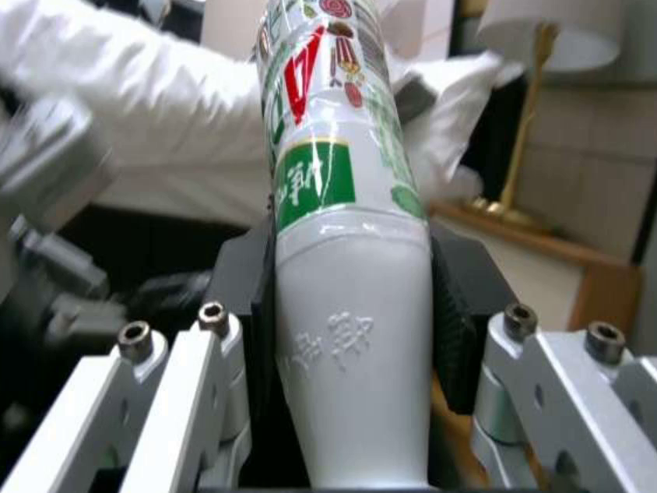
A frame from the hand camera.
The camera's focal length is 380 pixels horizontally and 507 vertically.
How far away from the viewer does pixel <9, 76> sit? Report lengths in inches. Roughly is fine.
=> 20 inches.
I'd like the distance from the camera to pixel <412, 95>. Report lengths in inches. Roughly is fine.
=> 40 inches.
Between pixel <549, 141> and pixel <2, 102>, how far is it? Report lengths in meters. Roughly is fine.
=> 1.18 meters.
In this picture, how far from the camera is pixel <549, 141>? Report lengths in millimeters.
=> 1046 millimeters.
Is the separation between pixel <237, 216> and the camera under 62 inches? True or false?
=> True.
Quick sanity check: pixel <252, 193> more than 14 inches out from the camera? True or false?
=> True.
